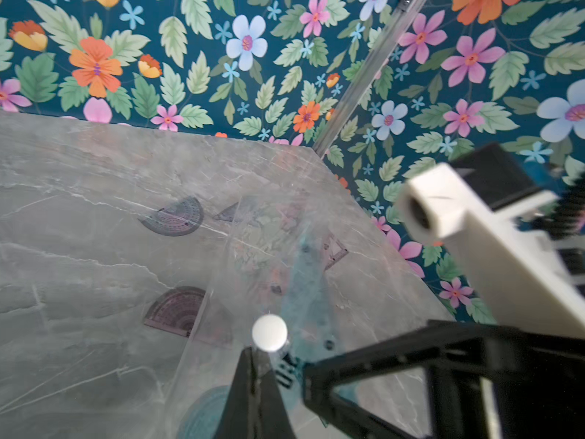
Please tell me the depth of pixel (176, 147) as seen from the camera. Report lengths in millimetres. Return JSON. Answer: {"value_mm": 442}
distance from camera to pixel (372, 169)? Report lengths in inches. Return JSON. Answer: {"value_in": 28.2}
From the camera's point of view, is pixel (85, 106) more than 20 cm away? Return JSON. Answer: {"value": true}
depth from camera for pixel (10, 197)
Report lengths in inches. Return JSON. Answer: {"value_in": 9.4}
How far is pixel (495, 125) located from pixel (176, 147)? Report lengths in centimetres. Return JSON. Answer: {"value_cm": 61.9}
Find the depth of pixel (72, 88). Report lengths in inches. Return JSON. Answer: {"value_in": 14.0}
